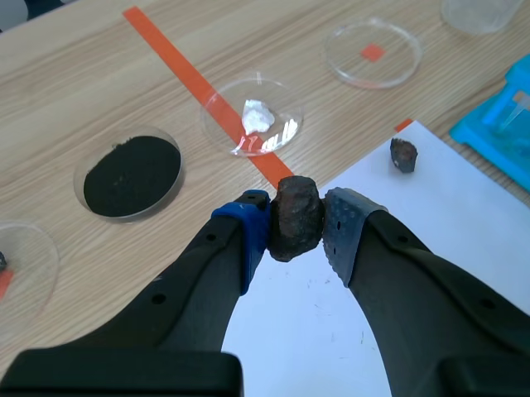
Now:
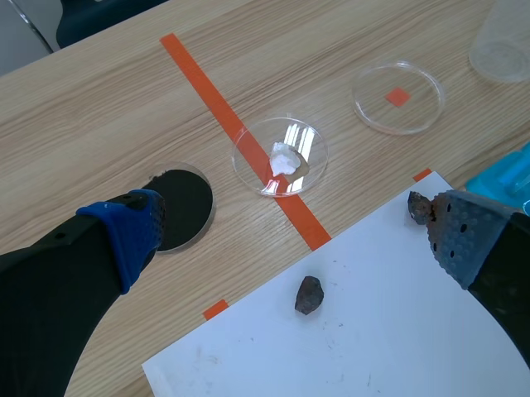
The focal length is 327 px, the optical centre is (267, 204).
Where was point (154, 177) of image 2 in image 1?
[118, 145]
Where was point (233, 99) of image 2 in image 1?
[201, 65]
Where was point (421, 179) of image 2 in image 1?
[403, 129]
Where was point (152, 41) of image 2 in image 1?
[114, 15]
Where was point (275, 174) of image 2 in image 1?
[248, 132]
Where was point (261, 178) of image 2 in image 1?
[233, 138]
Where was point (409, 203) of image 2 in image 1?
[391, 149]
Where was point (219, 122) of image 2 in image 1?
[186, 88]
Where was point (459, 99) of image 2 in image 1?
[435, 52]
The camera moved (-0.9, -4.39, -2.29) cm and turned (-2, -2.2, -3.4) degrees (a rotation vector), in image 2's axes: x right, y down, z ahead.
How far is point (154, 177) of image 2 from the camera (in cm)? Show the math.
In image 1: (118, 145)
Lens distortion: small
Corrected for the turn = (118, 145) rotated by (2, 2.2, 3.4) degrees = (136, 126)
Shift in y = 126 - 177 = -51 px
Pixels from centre = 126 - 204 = -78 px
Depth = (focal length * move down - pixels from centre * move ahead) / shift = (327 * (-4.39) - (-78) * (-2.29)) / (-51) = (-1435.53 - 178.62) / (-51) = -1614.15 / (-51) = 31.7 cm
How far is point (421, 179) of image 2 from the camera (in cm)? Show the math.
In image 1: (403, 129)
Lens distortion: small
Corrected for the turn = (403, 129) rotated by (2, 2.2, 3.4) degrees = (424, 124)
Shift in y = 124 - 179 = -55 px
Pixels from centre = 124 - 204 = -80 px
Depth = (focal length * move down - pixels from centre * move ahead) / shift = (327 * (-4.39) - (-80) * (-2.29)) / (-55) = (-1435.53 - 183.2) / (-55) = -1618.73 / (-55) = 29.4 cm
